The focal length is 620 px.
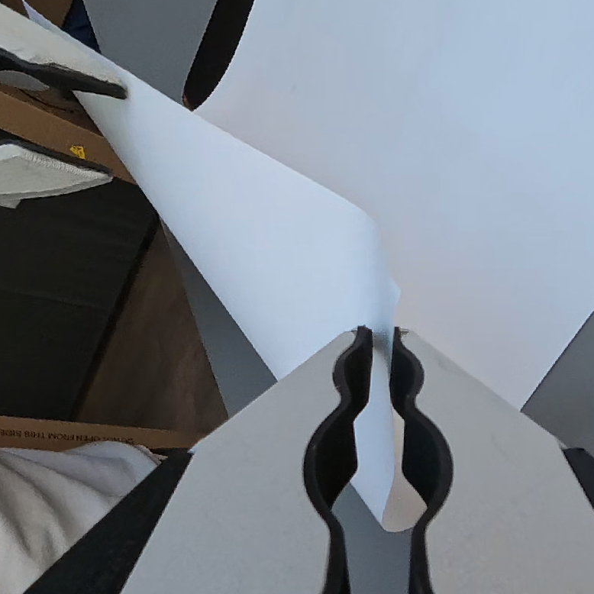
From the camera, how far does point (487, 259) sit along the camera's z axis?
0.173 meters

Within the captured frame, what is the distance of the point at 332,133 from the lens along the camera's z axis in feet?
0.855

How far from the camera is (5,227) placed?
297.5 cm

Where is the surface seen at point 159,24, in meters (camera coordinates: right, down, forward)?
(-0.091, -0.190, 0.503)

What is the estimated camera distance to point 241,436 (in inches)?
3.89

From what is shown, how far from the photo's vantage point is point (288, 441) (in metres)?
0.096

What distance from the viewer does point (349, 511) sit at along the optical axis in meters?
0.199

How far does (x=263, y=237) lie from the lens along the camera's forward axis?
0.185 m

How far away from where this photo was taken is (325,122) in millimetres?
268

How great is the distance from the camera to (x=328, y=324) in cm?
16.8
